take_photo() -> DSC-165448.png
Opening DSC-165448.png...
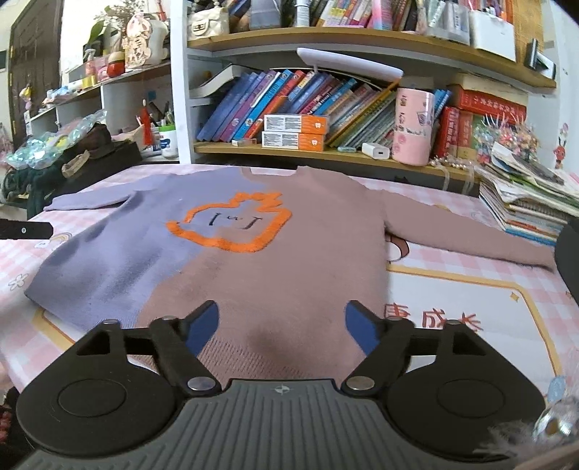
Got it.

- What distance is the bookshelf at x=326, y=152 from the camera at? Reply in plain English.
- It's 58.7 cm away.
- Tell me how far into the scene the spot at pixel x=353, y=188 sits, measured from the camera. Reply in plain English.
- About 44.1 cm.
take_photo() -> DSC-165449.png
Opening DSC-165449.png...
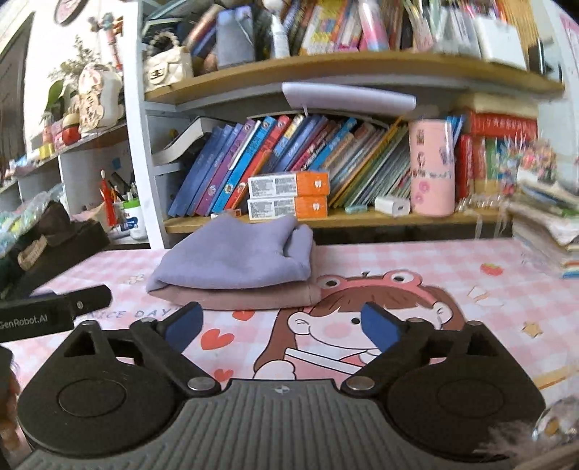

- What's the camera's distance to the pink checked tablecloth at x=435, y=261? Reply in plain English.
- Around 34.8 cm.
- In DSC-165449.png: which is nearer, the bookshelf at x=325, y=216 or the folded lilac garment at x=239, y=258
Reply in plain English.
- The folded lilac garment is in front.
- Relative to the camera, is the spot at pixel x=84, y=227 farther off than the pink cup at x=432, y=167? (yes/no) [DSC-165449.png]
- Yes.
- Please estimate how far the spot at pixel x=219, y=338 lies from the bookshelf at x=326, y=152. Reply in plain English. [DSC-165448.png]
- Roughly 51.0 cm.
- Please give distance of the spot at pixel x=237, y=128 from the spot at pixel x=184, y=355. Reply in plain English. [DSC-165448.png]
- 70.1 cm or so.
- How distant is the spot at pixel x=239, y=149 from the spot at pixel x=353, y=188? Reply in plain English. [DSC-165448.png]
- roughly 32.8 cm
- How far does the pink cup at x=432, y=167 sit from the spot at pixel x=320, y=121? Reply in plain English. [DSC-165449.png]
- It comes to 22.4 cm.
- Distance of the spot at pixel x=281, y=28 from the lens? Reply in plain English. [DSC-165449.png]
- Depth: 40.2 cm.
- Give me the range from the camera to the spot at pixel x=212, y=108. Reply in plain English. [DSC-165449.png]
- About 61.3 cm.
